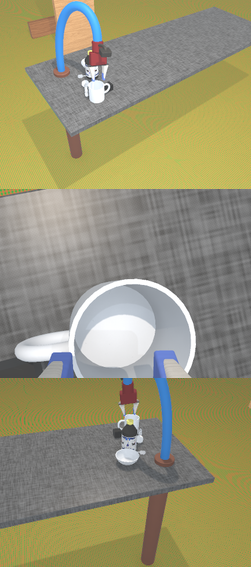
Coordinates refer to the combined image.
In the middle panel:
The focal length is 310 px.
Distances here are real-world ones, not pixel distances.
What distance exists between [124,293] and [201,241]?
8.3 cm

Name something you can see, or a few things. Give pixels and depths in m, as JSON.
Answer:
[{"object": "mug", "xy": [120, 339], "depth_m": 0.263}]

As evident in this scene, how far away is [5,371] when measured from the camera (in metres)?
0.216

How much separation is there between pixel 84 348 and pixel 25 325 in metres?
0.052

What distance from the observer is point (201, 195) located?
0.280m

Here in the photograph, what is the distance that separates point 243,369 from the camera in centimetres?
28.6

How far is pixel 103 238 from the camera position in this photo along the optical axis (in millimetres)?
265

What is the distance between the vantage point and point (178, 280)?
0.276m

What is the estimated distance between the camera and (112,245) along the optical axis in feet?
0.875

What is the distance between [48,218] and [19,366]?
11.9 cm

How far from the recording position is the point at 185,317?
0.618 feet

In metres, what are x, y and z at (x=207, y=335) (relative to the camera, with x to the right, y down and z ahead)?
(0.073, 0.046, 0.280)

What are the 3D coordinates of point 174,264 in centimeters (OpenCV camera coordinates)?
(4.3, -1.7, 27.6)

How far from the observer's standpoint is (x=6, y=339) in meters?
0.251
